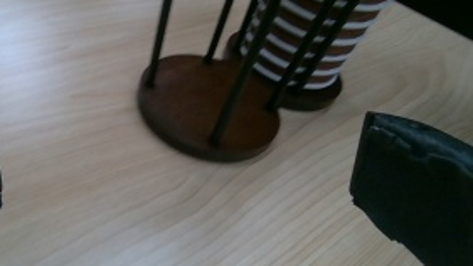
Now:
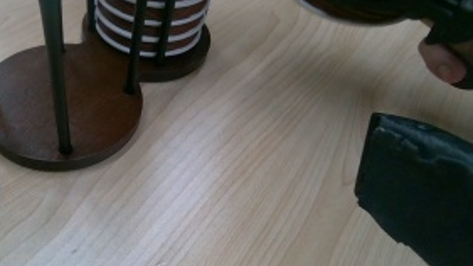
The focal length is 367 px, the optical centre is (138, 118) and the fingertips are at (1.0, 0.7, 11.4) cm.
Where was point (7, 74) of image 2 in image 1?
[164, 70]
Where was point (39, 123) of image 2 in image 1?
[192, 115]
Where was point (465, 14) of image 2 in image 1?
out of view
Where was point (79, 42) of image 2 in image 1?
[222, 59]
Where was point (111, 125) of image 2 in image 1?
[252, 133]
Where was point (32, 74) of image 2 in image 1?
[185, 74]
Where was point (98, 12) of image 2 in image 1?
[250, 37]
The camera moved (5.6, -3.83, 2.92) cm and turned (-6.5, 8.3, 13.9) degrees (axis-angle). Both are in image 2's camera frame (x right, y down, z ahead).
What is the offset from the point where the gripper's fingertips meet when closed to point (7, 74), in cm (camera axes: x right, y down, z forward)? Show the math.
Same point in image 1: (164, 70)
Lens distortion: small
Without the rotation = (164, 70) rotated by (6.5, -8.3, -13.9) degrees = (93, 28)
Shift in x = 93 − 7 = 86 px
Pixels from centre = 93 − 138 = -45 px
Depth = (focal length × move right − pixels from centre × move ahead) ÷ shift = (367 × 5.6 − (-45) × 2.92) ÷ 86 = (2055.2 − (-131.4)) ÷ 86 = 2186.6 ÷ 86 = 25.4 cm
Right of the camera = (x − centre x) × depth ÷ focal length = (7 − 138) × 25.4 ÷ 367 = -9.1 cm
Down from the camera = (y − centre y) × depth ÷ focal length = (74 − 118) × 25.4 ÷ 367 = -3.0 cm
Offset = (right, down, depth) − fingertips = (-9.1, -3.0, 25.4) − (1.0, 0.7, 11.4) = (-10.1, -3.7, 14.0) cm
Would closing now pinch that exact spot? no
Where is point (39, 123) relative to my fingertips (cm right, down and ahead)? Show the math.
Same point in image 1: (192, 115)
Lens distortion: small
Without the rotation = (192, 115) rotated by (6.5, -8.3, -13.9) degrees = (132, 67)
Shift in x = 132 − 39 = 93 px
Pixels from centre = 132 − 138 = -6 px
Depth = (focal length × move right − pixels from centre × move ahead) ÷ shift = (367 × 5.6 − (-6) × 2.92) ÷ 93 = (2055.2 − (-17.52)) ÷ 93 = 2072.72 ÷ 93 = 22.3 cm
Right of the camera = (x − centre x) × depth ÷ focal length = (39 − 138) × 22.3 ÷ 367 = -6.0 cm
Down from the camera = (y − centre y) × depth ÷ focal length = (123 − 118) × 22.3 ÷ 367 = 0.3 cm
Offset = (right, down, depth) − fingertips = (-6.0, 0.3, 22.3) − (1.0, 0.7, 11.4) = (-7.0, -0.4, 10.9) cm
Would closing now pinch that exact spot? no
